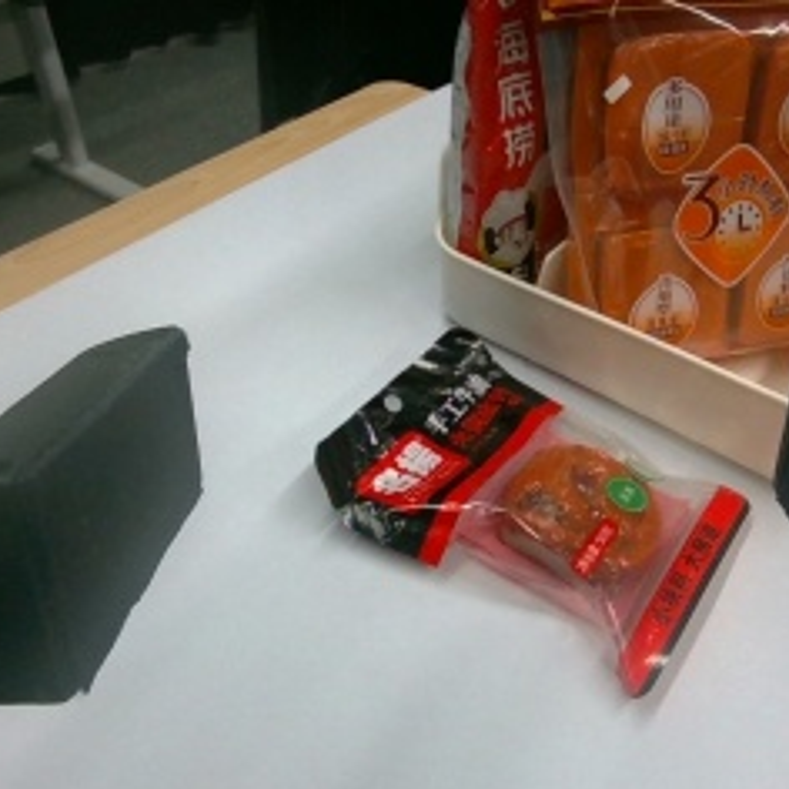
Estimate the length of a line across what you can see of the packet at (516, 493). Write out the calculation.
Physical span: about 15.3 cm
Endpoints: (369, 405), (704, 607)
Span in pixels = sqrt((704 - 369)^2 + (607 - 405)^2) = 391 px
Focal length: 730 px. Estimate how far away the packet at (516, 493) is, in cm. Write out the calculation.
Distance = focal length * physical span / span in pixels = 730 * 15.3 / 391 = 28.6 cm
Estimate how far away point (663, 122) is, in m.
0.292
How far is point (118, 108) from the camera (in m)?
2.067
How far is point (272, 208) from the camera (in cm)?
46.3
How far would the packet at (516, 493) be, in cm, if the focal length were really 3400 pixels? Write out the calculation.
Distance = focal length * physical span / span in pixels = 3400 * 15.3 / 391 = 133.0 cm
